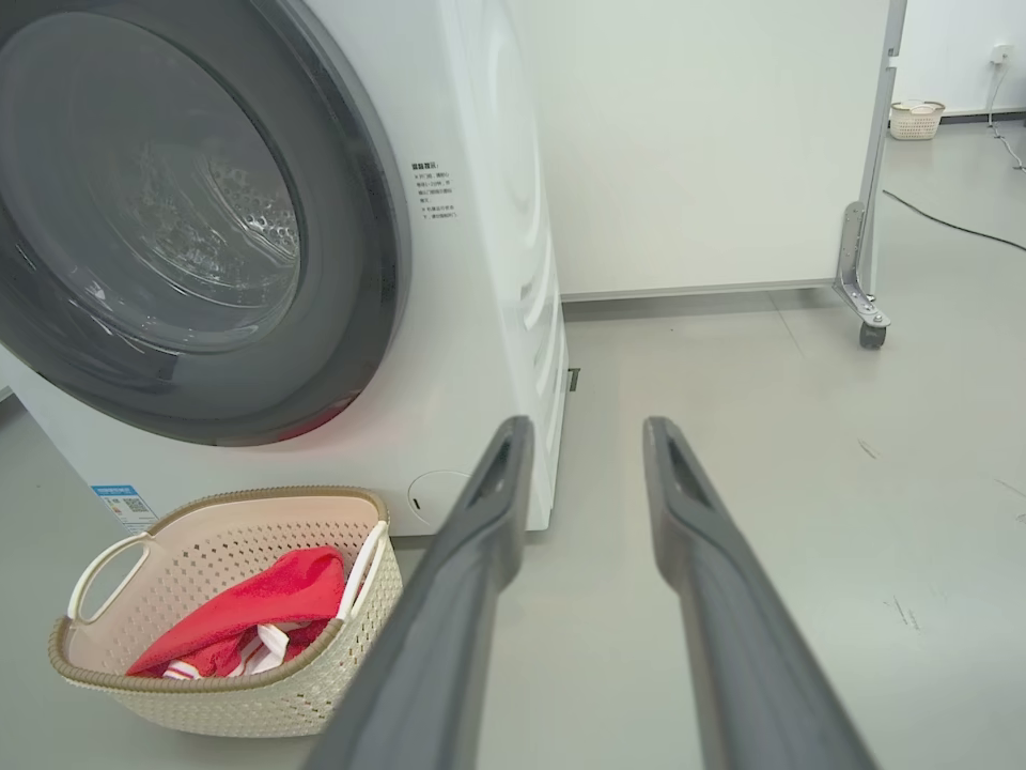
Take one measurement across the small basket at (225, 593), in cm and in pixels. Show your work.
Physical span ~ 24.0 cm
Edges: (225, 495), (225, 735)
Span in pixels = 735 - 495 = 240 px
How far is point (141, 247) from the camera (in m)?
0.486
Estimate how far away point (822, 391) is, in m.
0.809
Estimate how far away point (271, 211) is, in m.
0.448
